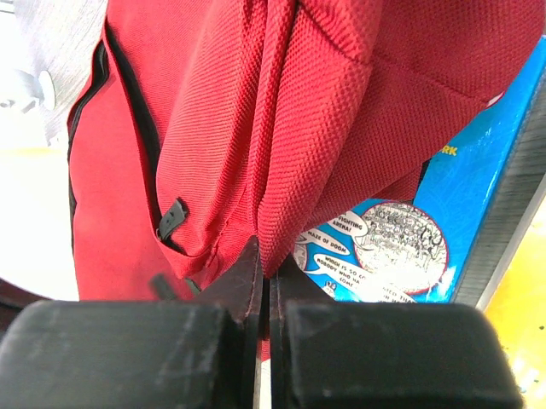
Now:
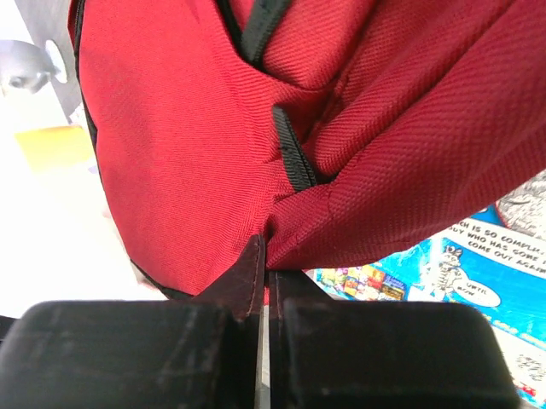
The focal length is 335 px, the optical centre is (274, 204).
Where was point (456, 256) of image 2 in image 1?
[332, 289]
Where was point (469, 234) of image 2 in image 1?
[340, 272]
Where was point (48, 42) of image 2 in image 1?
[42, 72]
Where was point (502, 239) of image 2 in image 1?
[360, 276]
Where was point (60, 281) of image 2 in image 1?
hidden
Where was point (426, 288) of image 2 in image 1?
hidden
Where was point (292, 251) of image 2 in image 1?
moved
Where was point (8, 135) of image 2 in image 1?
out of view
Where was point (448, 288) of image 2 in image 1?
hidden
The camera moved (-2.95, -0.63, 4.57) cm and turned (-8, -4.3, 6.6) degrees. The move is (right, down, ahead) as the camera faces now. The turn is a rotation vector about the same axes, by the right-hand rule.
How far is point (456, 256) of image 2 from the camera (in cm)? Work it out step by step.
Same point in image 1: (332, 289)
Lens distortion: small
Corrected for the turn = (332, 289) rotated by (8, 4.3, -6.6) degrees = (363, 233)
Disparity in x = 363 - 456 = -93 px
Pixels from centre = 363 - 274 = 89 px
Depth = (focal length * move right - pixels from centre * move ahead) / disparity = (335 * (-2.95) - 89 * 4.57) / (-93) = (-988.25 - 406.73) / (-93) = -1394.98 / (-93) = 15.0 cm
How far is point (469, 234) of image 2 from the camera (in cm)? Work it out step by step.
Same point in image 1: (340, 272)
Lens distortion: small
Corrected for the turn = (340, 272) rotated by (8, 4.3, -6.6) degrees = (370, 216)
Disparity in x = 370 - 469 = -99 px
Pixels from centre = 370 - 274 = 96 px
Depth = (focal length * move right - pixels from centre * move ahead) / disparity = (335 * (-2.95) - 96 * 4.57) / (-99) = (-988.25 - 438.72) / (-99) = -1426.97 / (-99) = 14.4 cm
